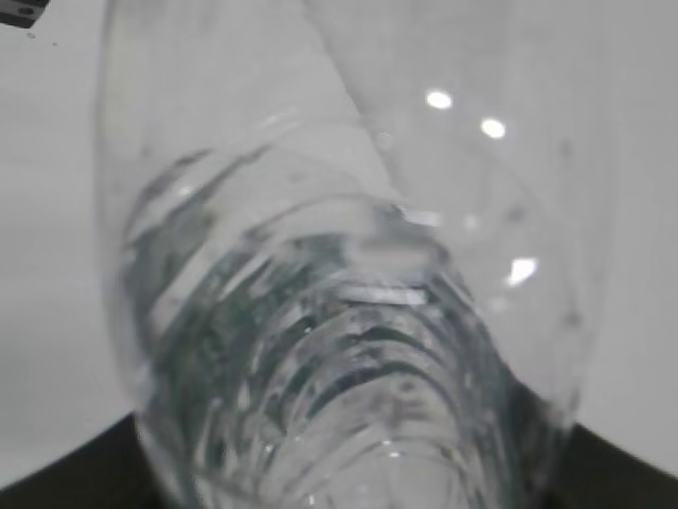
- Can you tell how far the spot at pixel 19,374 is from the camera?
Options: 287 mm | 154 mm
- 287 mm
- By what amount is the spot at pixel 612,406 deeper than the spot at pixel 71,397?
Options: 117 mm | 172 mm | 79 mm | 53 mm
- 117 mm
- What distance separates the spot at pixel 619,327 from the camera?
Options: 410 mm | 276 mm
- 410 mm
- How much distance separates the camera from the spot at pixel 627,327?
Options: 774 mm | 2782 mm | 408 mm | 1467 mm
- 408 mm
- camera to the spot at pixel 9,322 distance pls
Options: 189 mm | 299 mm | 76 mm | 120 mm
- 299 mm
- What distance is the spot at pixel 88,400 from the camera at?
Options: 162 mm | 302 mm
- 302 mm
